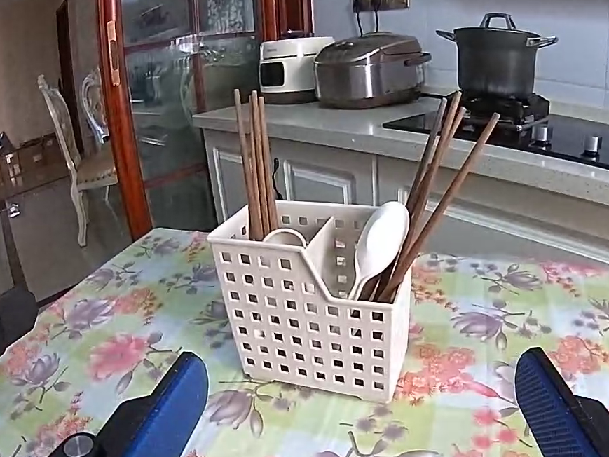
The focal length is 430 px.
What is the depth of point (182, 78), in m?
1.431
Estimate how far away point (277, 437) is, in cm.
32.0
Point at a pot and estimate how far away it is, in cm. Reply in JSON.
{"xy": [494, 57], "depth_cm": 85.8}
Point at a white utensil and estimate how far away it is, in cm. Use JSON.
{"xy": [385, 231], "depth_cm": 32.1}
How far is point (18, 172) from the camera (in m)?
4.075
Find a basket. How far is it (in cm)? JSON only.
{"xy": [296, 329], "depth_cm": 33.4}
